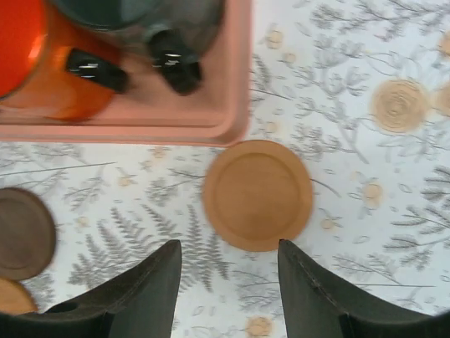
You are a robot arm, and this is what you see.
Query: lateral offset of the dark brown coaster seen at (12, 225) from the end effector's fingertips.
Result: Left 0.208 m.
Query: How far laterally do the gripper fingers have to travel to be aligned with the pink tray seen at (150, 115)?
Result: Left 0.064 m.
Query: I want to know how far the dark brown coaster seen at (12, 225) is from the camera.
Result: 0.310 m.
Query: Given the gripper's current pointing direction, how far ahead of the fingertips is the pink tray?
Result: 0.142 m.
